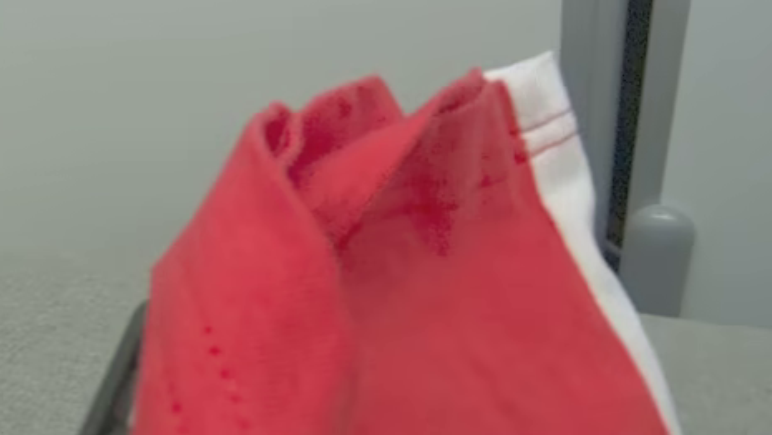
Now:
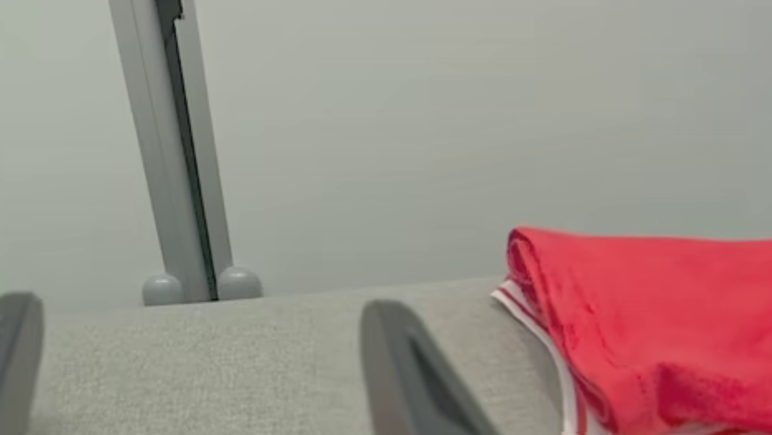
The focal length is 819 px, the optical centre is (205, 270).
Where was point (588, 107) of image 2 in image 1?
out of view
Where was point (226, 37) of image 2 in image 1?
out of view
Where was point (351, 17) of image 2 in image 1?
out of view
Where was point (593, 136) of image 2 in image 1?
out of view
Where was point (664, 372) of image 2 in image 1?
out of view
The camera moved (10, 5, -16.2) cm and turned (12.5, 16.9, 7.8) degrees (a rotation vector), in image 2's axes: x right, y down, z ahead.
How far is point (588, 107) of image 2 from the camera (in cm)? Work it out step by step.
In image 1: out of view, so can't triangulate
Depth by eye ≈ 63.7 cm
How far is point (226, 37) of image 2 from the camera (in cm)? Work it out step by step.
In image 1: out of view, so can't triangulate
Depth by eye ≈ 65.1 cm
